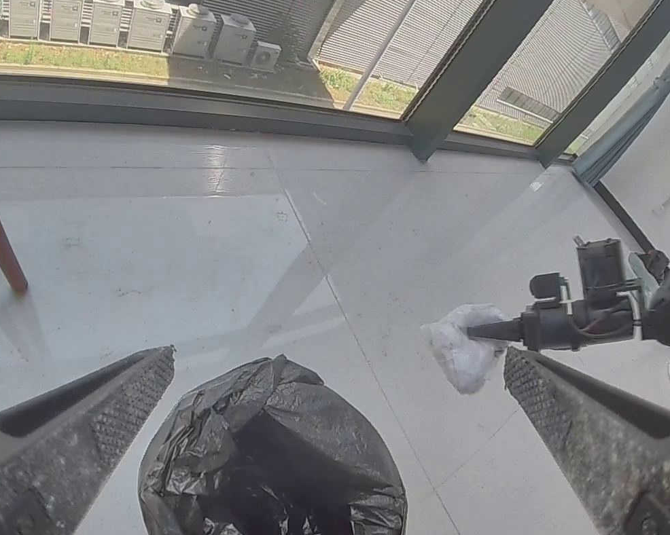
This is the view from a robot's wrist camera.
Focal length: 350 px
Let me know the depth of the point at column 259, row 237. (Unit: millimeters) 730 millimeters
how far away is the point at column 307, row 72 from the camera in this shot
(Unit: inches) 34 inches
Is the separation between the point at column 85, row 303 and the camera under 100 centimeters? yes
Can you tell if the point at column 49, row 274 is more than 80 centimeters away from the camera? no
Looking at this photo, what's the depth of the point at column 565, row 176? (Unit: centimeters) 226 centimeters
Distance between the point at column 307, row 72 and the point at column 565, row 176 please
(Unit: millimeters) 2248 millimeters
